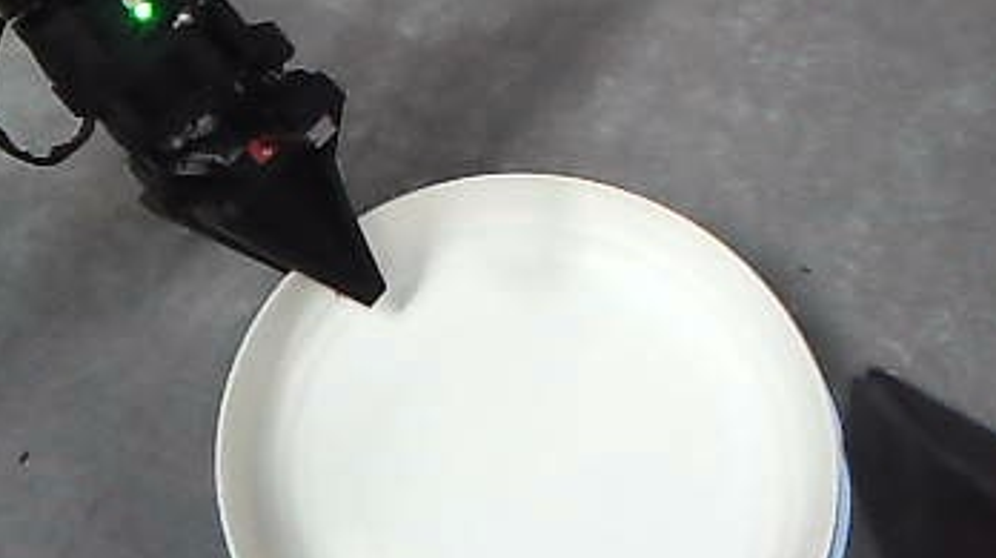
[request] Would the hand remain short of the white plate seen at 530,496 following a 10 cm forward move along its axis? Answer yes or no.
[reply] Yes
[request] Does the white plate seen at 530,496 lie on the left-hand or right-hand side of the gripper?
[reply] right
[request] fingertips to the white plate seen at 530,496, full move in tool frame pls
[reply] 5.4 cm to the right, 21.6 cm down and 26.2 cm forward
